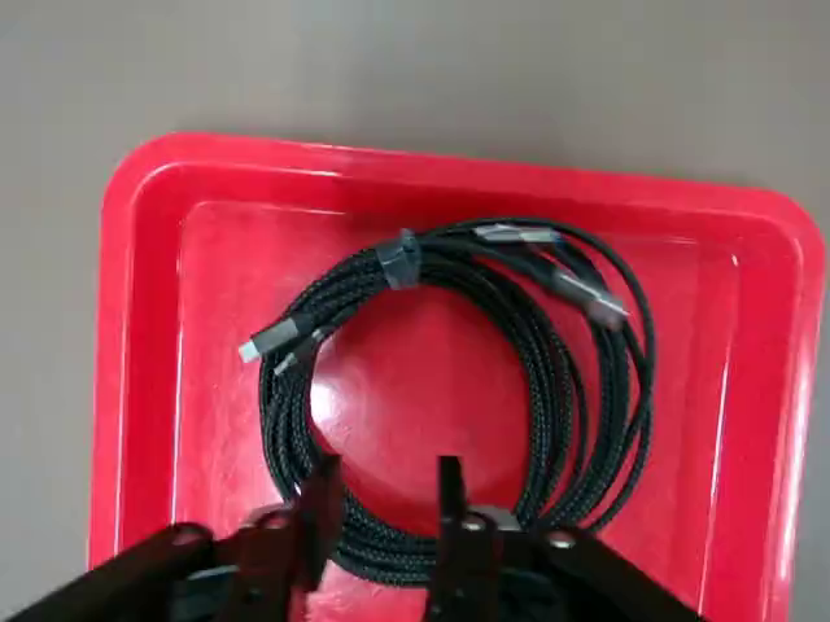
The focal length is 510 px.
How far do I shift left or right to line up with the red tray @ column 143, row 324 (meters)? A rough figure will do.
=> About 0.12 m to the left.
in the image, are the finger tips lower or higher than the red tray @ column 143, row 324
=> In the image, the finger tips appear lower than the red tray @ column 143, row 324.
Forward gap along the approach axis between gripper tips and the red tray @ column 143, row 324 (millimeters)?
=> Still 75 mm.
